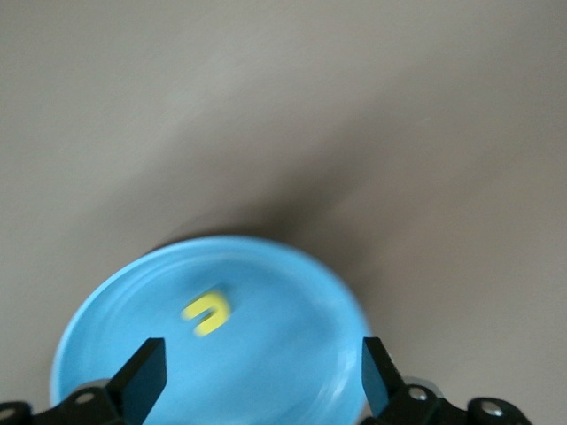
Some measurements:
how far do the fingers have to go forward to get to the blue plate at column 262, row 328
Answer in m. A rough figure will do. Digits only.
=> 0.07
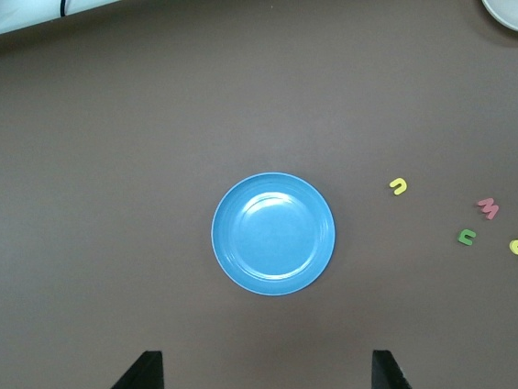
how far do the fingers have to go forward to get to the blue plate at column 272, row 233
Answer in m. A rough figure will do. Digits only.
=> 0.42
